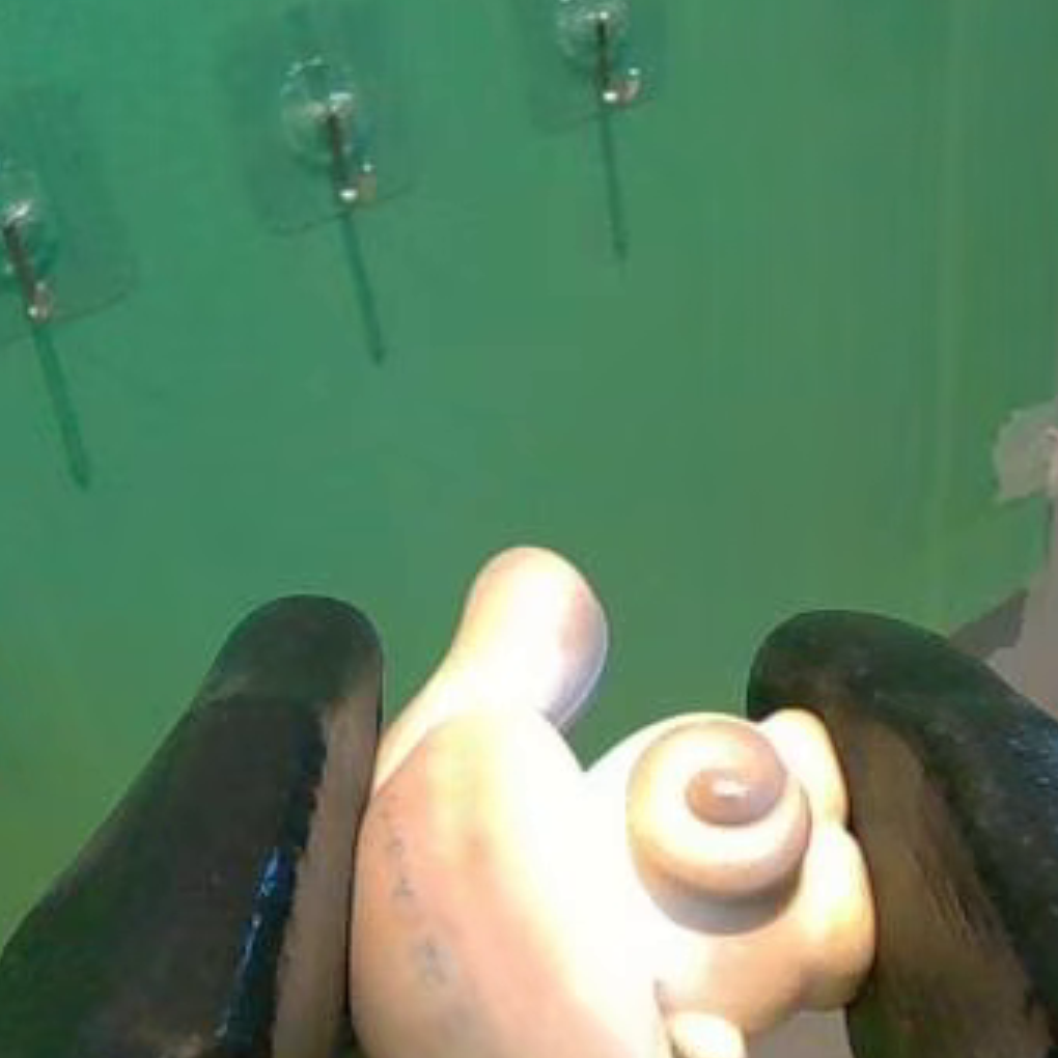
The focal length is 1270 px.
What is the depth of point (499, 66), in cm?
35.9
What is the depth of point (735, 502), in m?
0.48
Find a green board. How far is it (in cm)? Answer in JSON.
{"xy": [742, 415], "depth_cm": 46.3}
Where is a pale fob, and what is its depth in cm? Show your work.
Position in the image: (527, 897)
Opposite edges: (356, 921), (866, 921)
Apparent size = 866 - 356 = 510 px
Physical size: about 3.2 cm
Distance = focal length * physical size / apparent size = 1270 * 3.2 / 510 = 8.0 cm
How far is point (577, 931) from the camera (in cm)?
7.5
